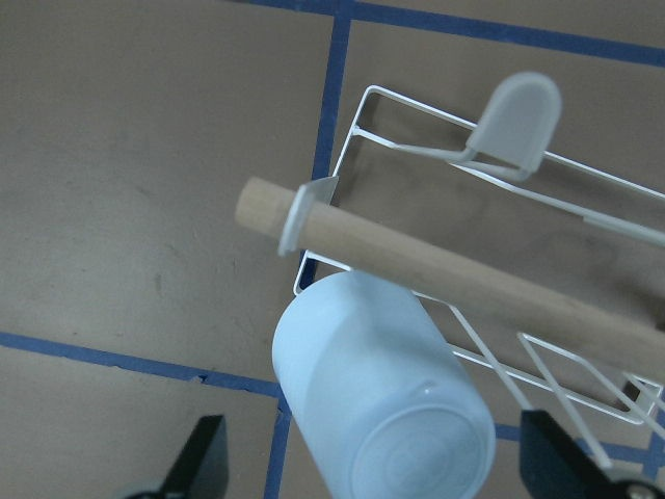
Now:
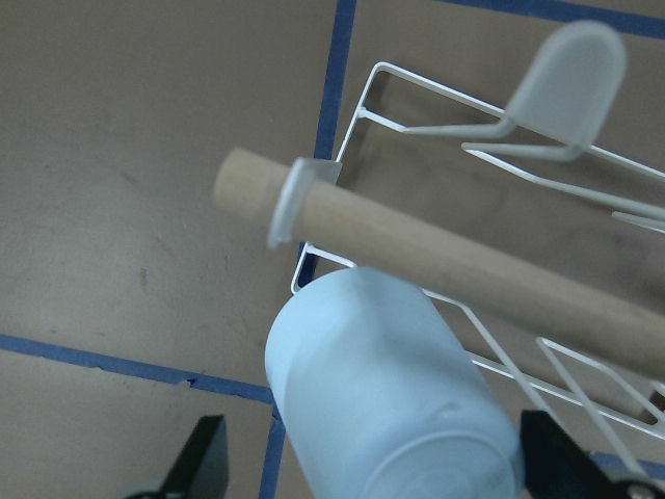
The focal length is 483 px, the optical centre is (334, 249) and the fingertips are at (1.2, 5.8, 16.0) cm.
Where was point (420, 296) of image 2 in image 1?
[409, 296]
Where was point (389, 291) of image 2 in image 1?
[380, 291]
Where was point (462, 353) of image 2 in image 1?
[441, 343]
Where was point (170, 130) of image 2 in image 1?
[182, 148]
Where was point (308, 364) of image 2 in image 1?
[309, 356]
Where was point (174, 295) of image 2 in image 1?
[186, 299]
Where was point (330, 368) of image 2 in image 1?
[329, 358]
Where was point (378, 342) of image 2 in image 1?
[370, 334]
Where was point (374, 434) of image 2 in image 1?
[365, 409]
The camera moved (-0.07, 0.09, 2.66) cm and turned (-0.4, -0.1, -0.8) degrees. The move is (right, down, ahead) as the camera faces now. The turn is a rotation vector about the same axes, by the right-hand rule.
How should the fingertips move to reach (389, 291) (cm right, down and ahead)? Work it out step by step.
Same point in image 1: (380, 291)
Lens distortion: small, but there's too little parallax to triangulate reliably
Estimated depth ~ 17.2 cm
Right of the camera = (x - centre x) * depth / focal length = (389 - 334) * 17.2 / 483 = 2.0 cm
Down from the camera = (y - centre y) * depth / focal length = (291 - 249) * 17.2 / 483 = 1.5 cm
Offset = (right, down, depth) - fingertips = (2.0, 1.5, 17.2) - (1.2, 5.8, 16.0) = (0.8, -4.3, 1.2) cm
Would the fingertips close on that exact spot? no
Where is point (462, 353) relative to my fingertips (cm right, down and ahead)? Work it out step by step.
Same point in image 1: (441, 343)
Lens distortion: small
Without the rotation = (441, 343) rotated by (0.4, 0.1, 0.8) degrees = (440, 341)
Parallax in x = 440 - 462 = -22 px
Pixels from centre = 440 - 334 = 106 px
Depth = (focal length * move right - pixels from centre * move ahead) / parallax = (483 * (-0.07) - 106 * 2.66) / (-22) = (-33.81 - 281.96) / (-22) = -315.77 / (-22) = 14.4 cm
Right of the camera = (x - centre x) * depth / focal length = (462 - 334) * 14.4 / 483 = 3.8 cm
Down from the camera = (y - centre y) * depth / focal length = (353 - 249) * 14.4 / 483 = 3.1 cm
Offset = (right, down, depth) - fingertips = (3.8, 3.1, 14.4) - (1.2, 5.8, 16.0) = (2.6, -2.7, -1.6) cm
Would the fingertips close on that exact spot? no
